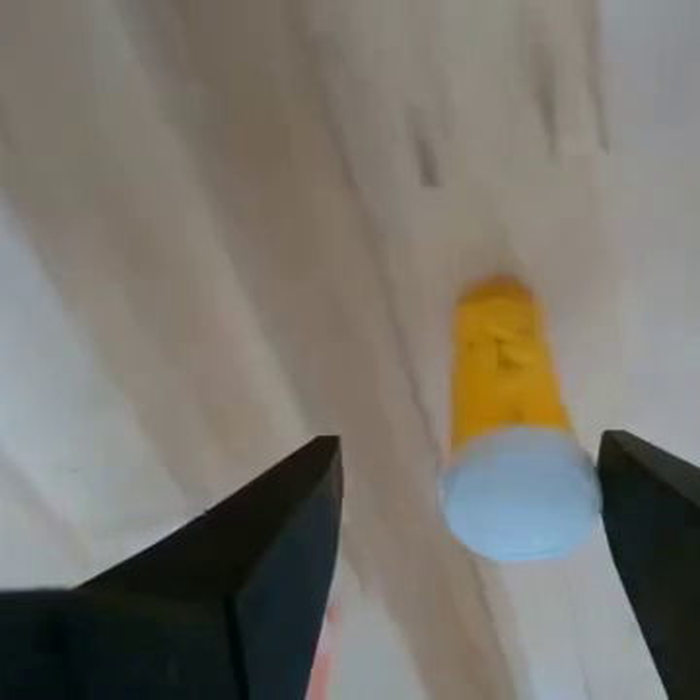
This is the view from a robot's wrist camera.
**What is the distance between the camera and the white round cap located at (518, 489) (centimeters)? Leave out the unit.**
9.9

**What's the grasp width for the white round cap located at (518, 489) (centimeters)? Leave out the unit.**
2.5

